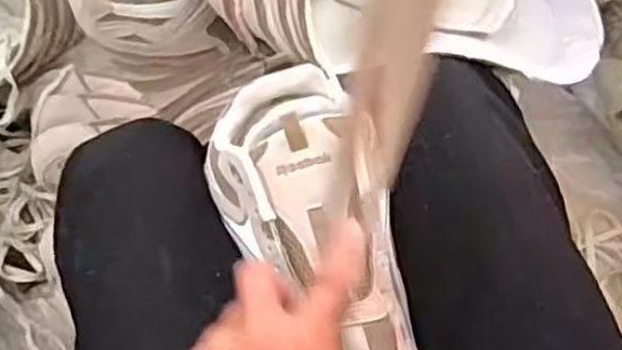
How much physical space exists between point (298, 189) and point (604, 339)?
212 millimetres

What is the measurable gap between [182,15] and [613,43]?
1.798 ft

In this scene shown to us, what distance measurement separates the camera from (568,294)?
475 mm

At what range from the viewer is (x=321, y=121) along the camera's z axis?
470 mm

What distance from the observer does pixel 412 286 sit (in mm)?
491

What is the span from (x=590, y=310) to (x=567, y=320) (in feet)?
0.077

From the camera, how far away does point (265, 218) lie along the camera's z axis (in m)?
0.455

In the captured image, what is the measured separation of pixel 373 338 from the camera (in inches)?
17.35

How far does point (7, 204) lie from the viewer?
86.7 cm

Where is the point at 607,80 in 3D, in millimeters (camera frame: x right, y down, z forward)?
(329, -105, 857)

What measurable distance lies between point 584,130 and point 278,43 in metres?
0.460

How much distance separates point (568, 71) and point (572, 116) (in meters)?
0.307

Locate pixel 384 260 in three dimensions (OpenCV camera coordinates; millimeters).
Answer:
(45, 53, 467)

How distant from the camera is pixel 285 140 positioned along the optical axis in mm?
468

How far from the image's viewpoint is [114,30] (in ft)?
1.983

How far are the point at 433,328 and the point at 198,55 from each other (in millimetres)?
288

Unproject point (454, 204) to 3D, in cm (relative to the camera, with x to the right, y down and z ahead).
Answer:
(9.1, 1.9, 48.8)

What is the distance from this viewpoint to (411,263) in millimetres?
492
